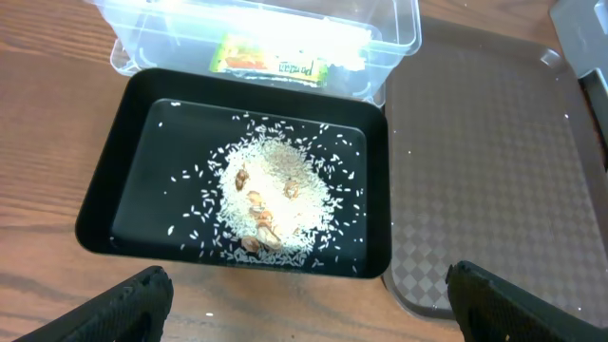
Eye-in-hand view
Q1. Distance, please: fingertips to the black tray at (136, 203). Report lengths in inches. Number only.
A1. 10.2

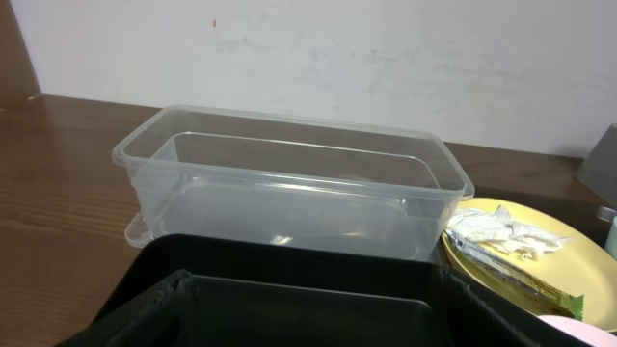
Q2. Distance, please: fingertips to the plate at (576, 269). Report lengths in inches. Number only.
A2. 15.1

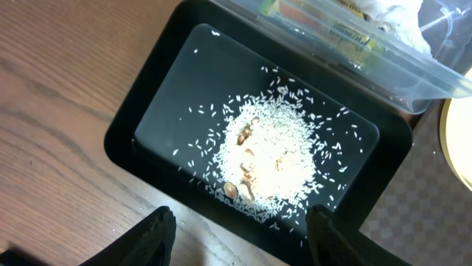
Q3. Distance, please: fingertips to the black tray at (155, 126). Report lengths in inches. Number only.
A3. 8.2

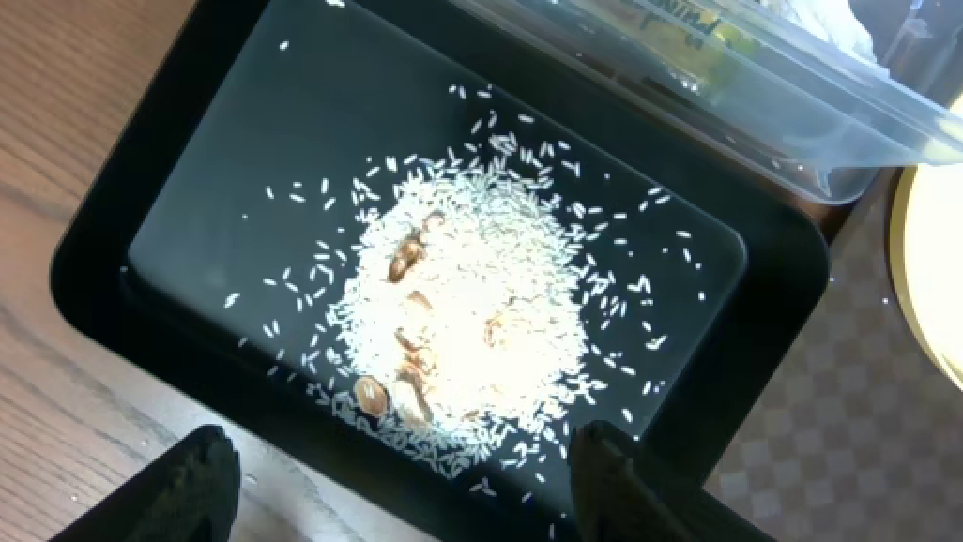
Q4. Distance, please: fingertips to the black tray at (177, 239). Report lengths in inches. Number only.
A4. 8.3

